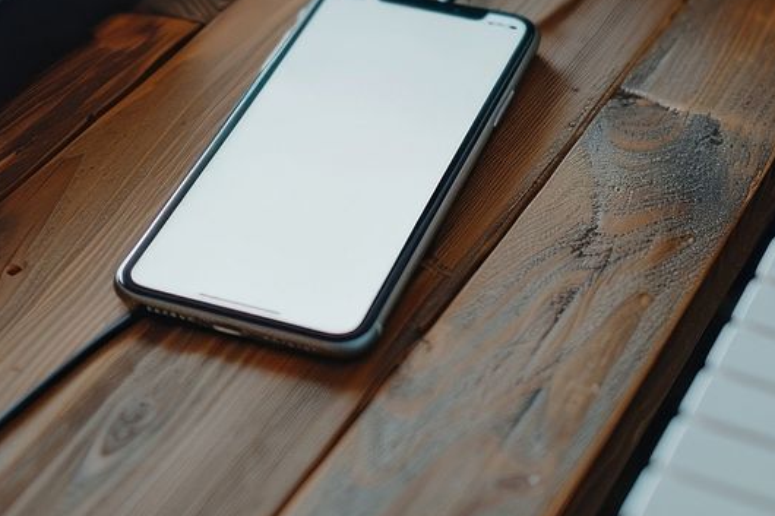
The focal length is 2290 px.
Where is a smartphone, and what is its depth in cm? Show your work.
Pixel: (331, 171)
Endpoints: (193, 320), (480, 8)
Span in pixels = √((480 − 193)² + (320 − 8)²) = 424 px
True span ≈ 13.9 cm
Distance from the camera = focal length × true span / span in pixels = 2290 × 13.9 / 424 = 75.1 cm
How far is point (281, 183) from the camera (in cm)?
74.8
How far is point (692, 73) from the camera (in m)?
0.821
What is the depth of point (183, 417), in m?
0.688
